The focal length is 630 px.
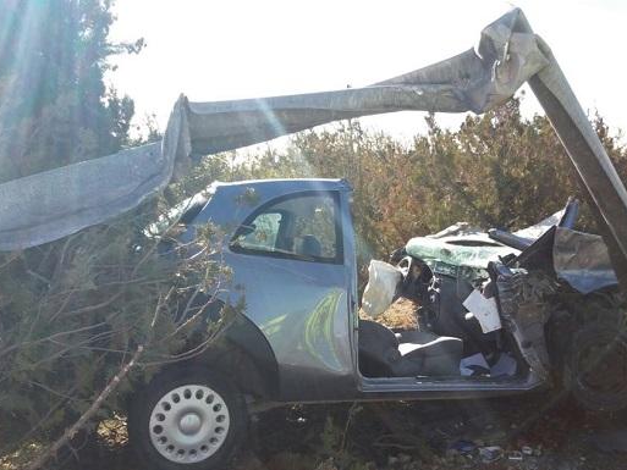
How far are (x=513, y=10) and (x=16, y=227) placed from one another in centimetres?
320

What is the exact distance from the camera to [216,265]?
336cm

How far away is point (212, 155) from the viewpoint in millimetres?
4013

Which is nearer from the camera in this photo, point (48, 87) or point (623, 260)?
point (48, 87)

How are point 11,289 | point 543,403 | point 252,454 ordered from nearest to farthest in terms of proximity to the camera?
point 11,289 < point 252,454 < point 543,403

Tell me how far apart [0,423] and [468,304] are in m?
3.24

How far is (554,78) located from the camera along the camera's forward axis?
14.0 feet

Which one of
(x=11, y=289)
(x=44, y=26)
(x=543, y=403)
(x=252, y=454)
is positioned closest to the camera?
(x=11, y=289)

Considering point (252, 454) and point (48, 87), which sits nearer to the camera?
point (48, 87)

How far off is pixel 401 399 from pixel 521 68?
237 centimetres

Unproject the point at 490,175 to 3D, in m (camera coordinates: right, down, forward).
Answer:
(2.73, -0.92, 9.59)

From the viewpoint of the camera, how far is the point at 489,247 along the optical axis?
18.0 feet

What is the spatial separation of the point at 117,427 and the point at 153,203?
1.93 m

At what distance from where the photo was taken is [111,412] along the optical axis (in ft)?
11.7

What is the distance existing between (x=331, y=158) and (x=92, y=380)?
8.44 metres

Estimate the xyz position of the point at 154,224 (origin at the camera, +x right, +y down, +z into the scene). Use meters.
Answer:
(-0.88, -0.06, 3.51)

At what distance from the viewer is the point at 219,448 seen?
3.92m

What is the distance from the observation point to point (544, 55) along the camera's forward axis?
4.12 metres

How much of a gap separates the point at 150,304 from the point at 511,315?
2.75m

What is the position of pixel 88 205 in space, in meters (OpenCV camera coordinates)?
(-1.14, -0.15, 3.24)

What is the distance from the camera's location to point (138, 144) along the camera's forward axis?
3.86 metres

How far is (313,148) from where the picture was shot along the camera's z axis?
37.2 ft

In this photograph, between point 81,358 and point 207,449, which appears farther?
point 207,449
